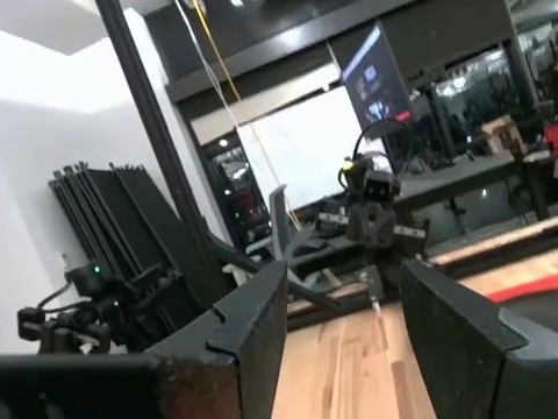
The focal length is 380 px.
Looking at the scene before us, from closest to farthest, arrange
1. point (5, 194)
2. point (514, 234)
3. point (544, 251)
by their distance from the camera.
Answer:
point (544, 251)
point (514, 234)
point (5, 194)

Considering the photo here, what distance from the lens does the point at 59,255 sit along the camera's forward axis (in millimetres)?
2900

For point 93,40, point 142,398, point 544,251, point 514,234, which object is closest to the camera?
point 142,398

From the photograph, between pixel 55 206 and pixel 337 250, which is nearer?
pixel 337 250

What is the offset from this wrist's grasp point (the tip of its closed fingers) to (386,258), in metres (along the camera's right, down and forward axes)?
(0.201, 0.083, 0.642)

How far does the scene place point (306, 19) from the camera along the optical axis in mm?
3443

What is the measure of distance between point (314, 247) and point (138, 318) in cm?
52.7

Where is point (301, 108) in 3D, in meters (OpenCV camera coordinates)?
(0.211, -0.900, 3.336)

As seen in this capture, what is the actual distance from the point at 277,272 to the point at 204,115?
12.905ft

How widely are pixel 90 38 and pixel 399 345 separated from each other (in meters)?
3.925

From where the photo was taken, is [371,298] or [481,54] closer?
[371,298]

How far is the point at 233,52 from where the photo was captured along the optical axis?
3.633m

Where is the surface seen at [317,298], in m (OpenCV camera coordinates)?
(0.084, 0.188, 0.787)

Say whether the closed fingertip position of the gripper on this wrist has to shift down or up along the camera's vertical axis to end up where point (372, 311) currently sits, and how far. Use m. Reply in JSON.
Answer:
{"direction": "down", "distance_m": 0.186}

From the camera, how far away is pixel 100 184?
295.4cm

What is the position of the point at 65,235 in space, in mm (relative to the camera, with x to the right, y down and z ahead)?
(-1611, 198, 2976)

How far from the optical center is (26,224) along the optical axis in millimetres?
2790

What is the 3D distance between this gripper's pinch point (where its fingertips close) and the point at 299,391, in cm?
52.5

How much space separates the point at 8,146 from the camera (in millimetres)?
2860

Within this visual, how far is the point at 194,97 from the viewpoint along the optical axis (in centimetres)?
382.1

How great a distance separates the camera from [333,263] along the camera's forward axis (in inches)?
44.86

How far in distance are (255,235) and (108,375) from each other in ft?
12.587

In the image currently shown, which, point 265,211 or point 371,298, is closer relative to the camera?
point 371,298

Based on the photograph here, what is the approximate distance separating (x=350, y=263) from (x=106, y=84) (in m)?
3.504

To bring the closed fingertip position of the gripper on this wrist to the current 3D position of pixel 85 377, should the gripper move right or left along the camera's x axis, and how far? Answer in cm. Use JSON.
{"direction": "left", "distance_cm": 3.8}

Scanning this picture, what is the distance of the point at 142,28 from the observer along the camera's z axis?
146.11 inches

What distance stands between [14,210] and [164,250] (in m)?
1.057
